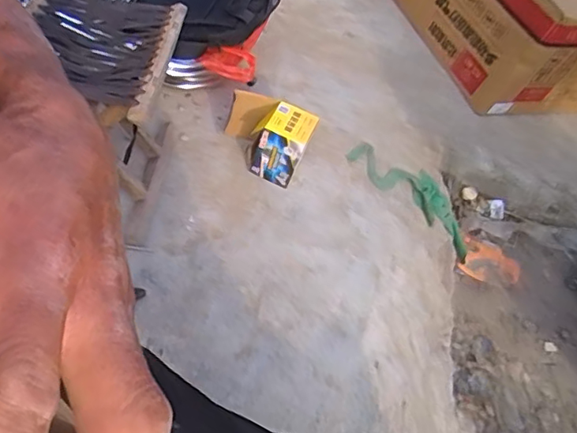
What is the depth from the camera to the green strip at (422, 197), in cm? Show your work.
Edges: (351, 148), (467, 253)
Real size across the view ≈ 35.3 cm
Size in the image = √((467 − 351)² + (253 − 148)²) = 156 px
Focal length ≈ 560 px
Depth = focal length × real size / size in the image = 560 × 35.3 / 156 = 126.7 cm
